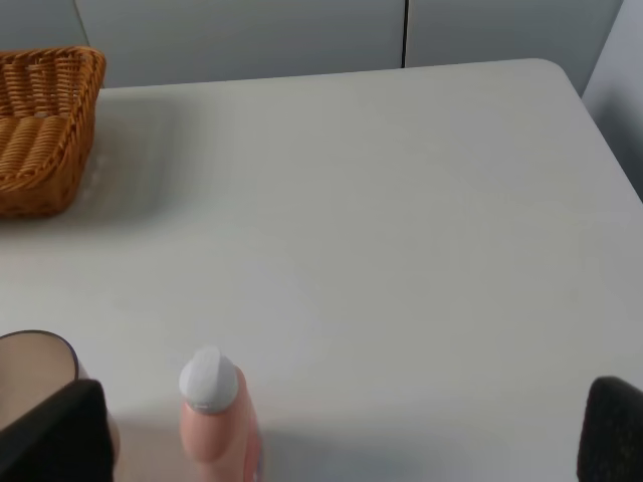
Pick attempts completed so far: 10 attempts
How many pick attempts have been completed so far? 10 attempts
The pink bottle located at (213,406): more than 10 cm from the lens or not? Yes
Which object has the greater depth, the surface at (364,82) or the surface at (58,318)? surface at (364,82)
Determine whether the surface at (478,411) is located at a distance greater than 30 cm from the camera. Yes
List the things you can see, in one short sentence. I can see a brown wicker basket, a pink bottle with a white cap, a tan round object and black gripper fingers at a white table.
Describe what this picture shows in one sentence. A gripper's black fingertips reach in over a white table that has a pink bottle with a white cap, a tan round object and a woven basket on it.
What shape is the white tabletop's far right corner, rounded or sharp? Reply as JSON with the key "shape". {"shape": "rounded"}
